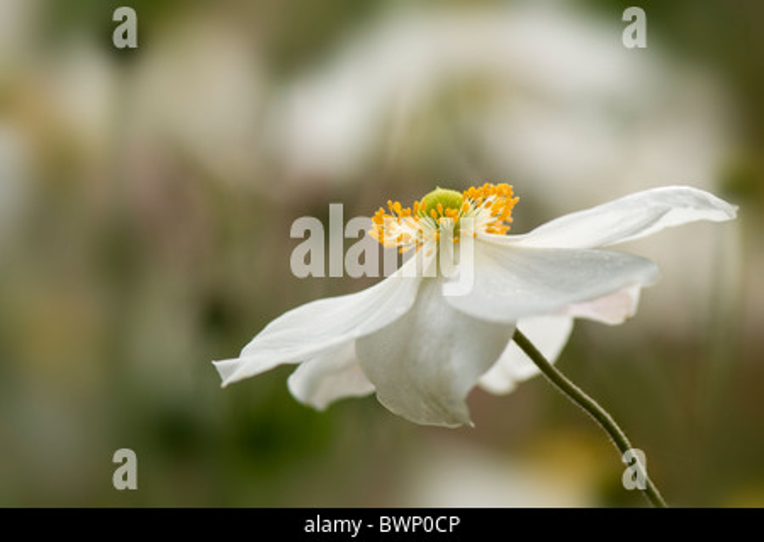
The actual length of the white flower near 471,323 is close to 6.5 cm.
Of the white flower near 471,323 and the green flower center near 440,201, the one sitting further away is the green flower center.
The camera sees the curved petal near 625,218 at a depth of 18.3 cm.
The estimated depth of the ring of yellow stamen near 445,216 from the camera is 20.3 cm.
